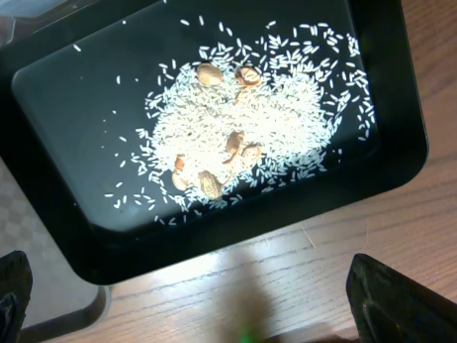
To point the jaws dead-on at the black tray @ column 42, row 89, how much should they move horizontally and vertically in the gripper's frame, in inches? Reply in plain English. Needs 4.3 inches to the left and 0.8 inches up to point at the black tray.
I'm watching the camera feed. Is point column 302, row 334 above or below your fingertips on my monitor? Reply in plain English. Point column 302, row 334 appears below the fingertips in the photo.
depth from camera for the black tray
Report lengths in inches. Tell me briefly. 9.6 inches.
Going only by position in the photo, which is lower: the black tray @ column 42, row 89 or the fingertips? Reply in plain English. The fingertips are lower in the photo.
